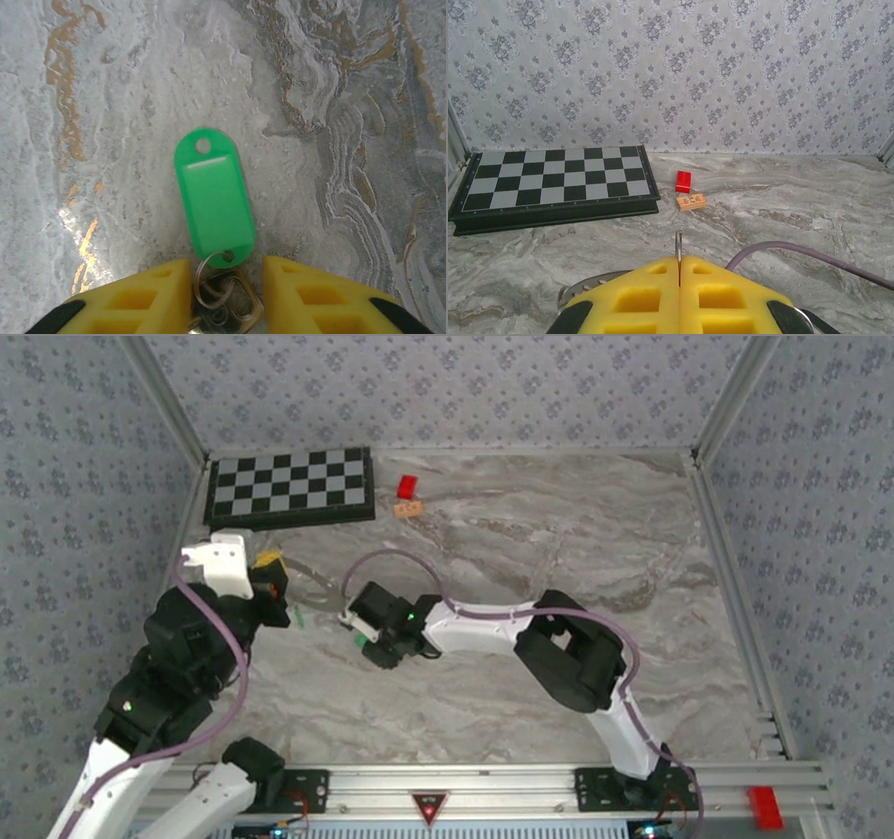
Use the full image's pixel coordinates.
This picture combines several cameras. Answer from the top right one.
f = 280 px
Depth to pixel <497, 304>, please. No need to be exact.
396 mm
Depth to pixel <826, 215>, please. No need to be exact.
625 mm
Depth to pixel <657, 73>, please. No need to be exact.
617 mm
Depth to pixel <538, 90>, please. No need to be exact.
600 mm
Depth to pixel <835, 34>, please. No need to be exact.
621 mm
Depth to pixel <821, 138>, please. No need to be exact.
813 mm
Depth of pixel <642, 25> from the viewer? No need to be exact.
551 mm
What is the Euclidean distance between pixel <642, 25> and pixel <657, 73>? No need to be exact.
103 mm
